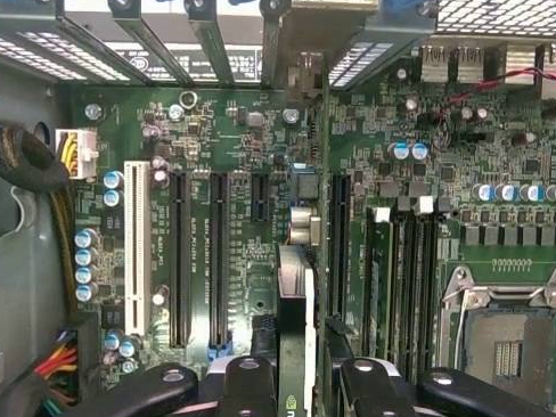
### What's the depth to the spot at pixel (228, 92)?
It's 22.6 cm away.

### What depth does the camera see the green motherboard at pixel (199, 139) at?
It's 22.8 cm away.

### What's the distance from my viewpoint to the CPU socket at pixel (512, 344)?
24.4 cm from the camera.

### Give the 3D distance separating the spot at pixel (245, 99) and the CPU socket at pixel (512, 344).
Looks like 19.4 cm.

